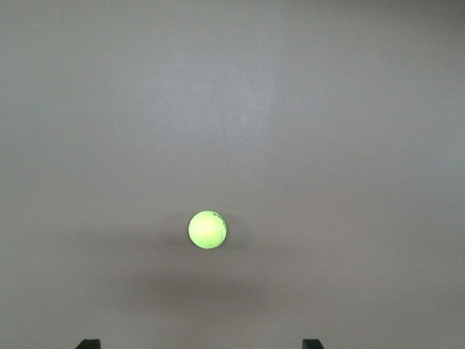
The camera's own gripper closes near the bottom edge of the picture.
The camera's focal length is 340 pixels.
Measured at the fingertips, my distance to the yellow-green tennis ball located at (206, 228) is 42.0 centimeters.
